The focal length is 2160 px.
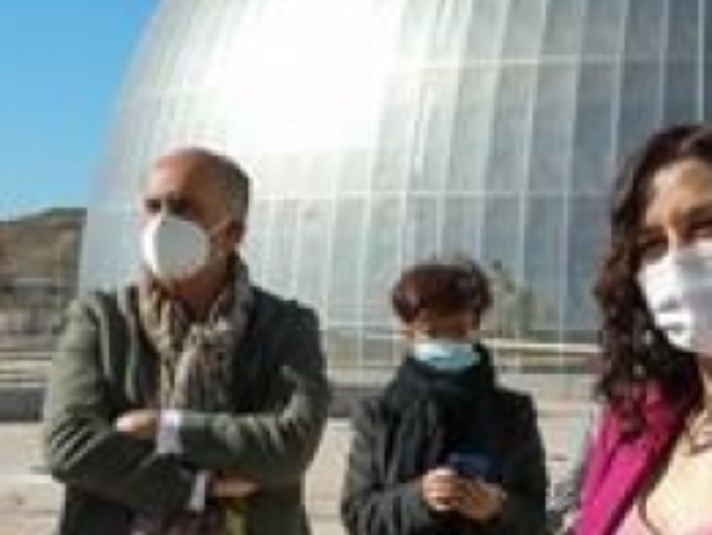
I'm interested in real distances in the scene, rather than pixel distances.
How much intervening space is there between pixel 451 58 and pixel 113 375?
50981 mm

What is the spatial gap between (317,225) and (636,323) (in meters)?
53.2

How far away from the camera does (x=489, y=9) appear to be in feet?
185

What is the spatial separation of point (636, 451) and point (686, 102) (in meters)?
51.2

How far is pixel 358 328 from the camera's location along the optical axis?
55711 millimetres

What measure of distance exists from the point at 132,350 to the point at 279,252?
170 feet

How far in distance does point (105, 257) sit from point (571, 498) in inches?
2387

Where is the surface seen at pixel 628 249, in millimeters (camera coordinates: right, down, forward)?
(490, -31, 3867)

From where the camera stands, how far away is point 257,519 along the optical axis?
545 cm

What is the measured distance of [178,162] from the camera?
548 centimetres

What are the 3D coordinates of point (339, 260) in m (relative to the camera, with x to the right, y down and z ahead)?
(-0.41, -0.18, 56.44)

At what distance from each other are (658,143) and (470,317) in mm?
2523

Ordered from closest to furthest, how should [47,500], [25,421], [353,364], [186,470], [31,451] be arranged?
[186,470] → [47,500] → [31,451] → [25,421] → [353,364]

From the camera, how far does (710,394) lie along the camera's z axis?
3783mm

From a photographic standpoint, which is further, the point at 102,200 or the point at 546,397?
the point at 102,200

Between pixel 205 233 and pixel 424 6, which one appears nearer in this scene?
pixel 205 233

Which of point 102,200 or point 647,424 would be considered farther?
point 102,200

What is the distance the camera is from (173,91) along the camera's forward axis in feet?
208

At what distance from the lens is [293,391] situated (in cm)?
551

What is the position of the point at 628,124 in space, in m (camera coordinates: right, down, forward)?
(6.78, -3.57, 53.51)

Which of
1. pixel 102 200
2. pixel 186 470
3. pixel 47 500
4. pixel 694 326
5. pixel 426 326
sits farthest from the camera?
pixel 102 200

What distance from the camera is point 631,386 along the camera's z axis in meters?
3.90

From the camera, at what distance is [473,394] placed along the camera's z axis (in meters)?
6.25
